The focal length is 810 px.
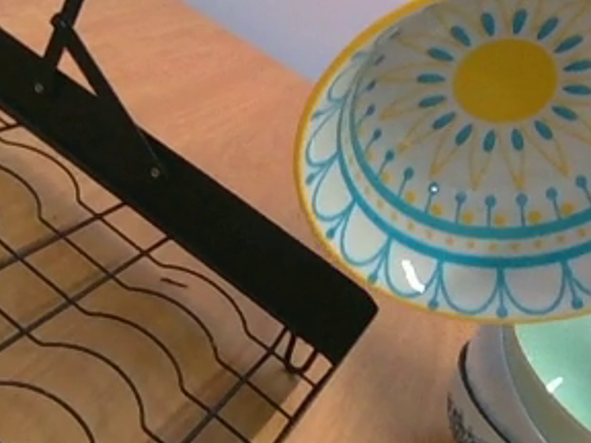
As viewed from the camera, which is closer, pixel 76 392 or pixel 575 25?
pixel 575 25

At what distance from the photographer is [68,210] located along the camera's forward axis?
0.480 metres

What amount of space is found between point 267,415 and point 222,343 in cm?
5.0

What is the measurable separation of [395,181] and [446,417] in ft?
0.967

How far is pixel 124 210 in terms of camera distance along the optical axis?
0.505m

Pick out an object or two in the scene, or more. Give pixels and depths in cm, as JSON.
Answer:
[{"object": "sun-print bowl", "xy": [528, 150], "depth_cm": 26.0}]

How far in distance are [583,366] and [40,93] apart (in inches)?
14.38

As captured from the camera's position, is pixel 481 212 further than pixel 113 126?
No

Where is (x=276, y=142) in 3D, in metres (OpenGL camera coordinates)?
(-0.018, 0.072, -0.729)

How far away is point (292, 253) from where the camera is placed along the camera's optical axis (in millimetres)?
459

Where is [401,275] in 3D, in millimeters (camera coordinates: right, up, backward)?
(34, -17, -267)

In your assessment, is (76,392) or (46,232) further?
(46,232)

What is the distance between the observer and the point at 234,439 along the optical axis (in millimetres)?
408

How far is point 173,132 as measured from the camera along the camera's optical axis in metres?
0.647

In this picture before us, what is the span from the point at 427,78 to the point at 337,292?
22.3 centimetres

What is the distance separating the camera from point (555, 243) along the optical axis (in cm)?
26.3

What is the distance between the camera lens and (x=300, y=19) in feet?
3.063

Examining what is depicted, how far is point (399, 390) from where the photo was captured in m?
0.517
